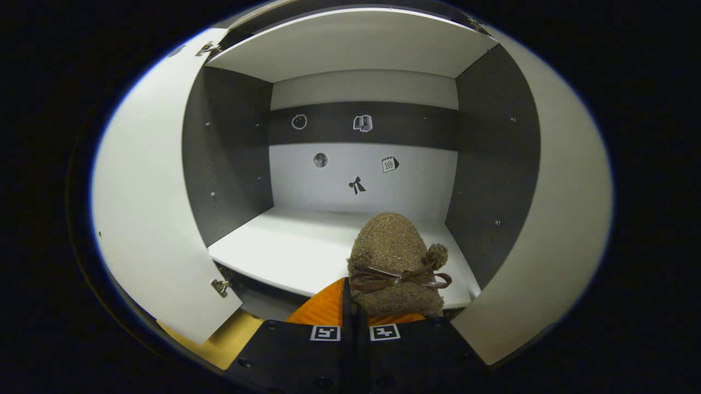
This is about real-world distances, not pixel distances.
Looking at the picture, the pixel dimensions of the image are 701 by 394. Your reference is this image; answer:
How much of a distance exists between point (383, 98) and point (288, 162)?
30.2 centimetres

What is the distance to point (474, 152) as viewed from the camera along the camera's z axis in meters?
0.258

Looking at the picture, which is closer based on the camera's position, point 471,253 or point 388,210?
point 471,253

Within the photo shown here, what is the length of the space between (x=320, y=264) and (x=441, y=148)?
0.370 meters

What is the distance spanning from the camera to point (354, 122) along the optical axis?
1.208 feet

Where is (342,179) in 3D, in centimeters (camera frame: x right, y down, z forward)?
(-2.6, -6.1, 42.5)

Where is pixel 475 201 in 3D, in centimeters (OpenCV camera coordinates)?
(22.0, -0.1, 25.9)

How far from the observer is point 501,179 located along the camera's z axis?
0.574 feet

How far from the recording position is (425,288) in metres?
0.103

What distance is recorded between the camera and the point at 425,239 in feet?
1.110

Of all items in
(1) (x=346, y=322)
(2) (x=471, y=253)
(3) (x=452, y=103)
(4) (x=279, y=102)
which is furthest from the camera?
(4) (x=279, y=102)

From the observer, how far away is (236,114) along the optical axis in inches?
11.20

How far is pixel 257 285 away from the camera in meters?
0.386

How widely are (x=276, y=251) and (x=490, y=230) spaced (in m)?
0.358

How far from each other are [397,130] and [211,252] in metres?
0.493

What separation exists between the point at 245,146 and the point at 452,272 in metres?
0.517

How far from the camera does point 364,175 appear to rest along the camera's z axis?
1.342 feet

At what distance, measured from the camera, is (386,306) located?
0.298 ft

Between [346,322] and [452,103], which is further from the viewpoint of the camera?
[452,103]

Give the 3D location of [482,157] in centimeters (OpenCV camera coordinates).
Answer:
(22.3, -8.5, 22.9)

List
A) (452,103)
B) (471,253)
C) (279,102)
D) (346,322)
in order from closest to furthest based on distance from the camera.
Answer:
(346,322) → (471,253) → (452,103) → (279,102)

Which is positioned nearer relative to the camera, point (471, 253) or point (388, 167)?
point (471, 253)

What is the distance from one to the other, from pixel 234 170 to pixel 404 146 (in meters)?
0.391
